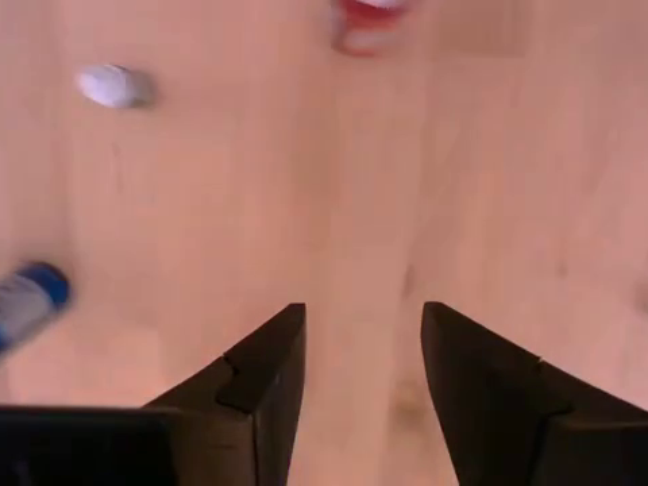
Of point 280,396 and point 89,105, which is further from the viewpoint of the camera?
point 89,105

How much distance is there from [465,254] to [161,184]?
17.7 cm

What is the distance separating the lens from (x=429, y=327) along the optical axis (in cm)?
9.9

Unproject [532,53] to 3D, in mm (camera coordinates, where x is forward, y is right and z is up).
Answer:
(231, 109, 100)

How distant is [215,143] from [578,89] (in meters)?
0.198

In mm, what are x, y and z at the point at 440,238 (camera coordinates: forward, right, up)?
(254, 67, 3)

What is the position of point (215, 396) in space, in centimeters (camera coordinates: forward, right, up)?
(6.1, -1.5, -2.2)

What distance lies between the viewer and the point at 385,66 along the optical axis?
22.9 cm

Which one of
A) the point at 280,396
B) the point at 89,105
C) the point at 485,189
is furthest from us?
the point at 485,189

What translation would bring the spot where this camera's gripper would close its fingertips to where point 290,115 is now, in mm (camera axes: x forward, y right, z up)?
(123, -25, 88)

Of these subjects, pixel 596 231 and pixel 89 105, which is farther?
pixel 596 231

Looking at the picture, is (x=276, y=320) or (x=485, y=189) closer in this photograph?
(x=276, y=320)

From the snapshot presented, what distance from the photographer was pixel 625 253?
26.4 cm

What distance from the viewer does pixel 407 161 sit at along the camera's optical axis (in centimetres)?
24.2

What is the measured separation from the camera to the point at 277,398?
0.242 feet

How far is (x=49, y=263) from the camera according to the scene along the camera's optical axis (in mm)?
245

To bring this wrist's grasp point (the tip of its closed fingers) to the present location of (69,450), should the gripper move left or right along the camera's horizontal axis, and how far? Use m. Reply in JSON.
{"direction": "left", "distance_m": 0.028}

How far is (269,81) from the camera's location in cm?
22.7

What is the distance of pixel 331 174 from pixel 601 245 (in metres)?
0.166

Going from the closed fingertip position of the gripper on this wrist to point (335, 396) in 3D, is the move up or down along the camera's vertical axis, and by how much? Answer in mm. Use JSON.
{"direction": "down", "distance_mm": 78}

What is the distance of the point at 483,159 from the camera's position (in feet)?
0.801

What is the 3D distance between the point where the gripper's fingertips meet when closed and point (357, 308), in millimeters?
155

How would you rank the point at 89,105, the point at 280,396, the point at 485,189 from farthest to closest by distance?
the point at 485,189 > the point at 89,105 > the point at 280,396

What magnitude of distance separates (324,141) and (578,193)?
0.487 feet

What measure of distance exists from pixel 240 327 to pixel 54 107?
0.514 feet

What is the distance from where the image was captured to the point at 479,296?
0.871 ft

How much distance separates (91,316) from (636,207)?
32.7 cm
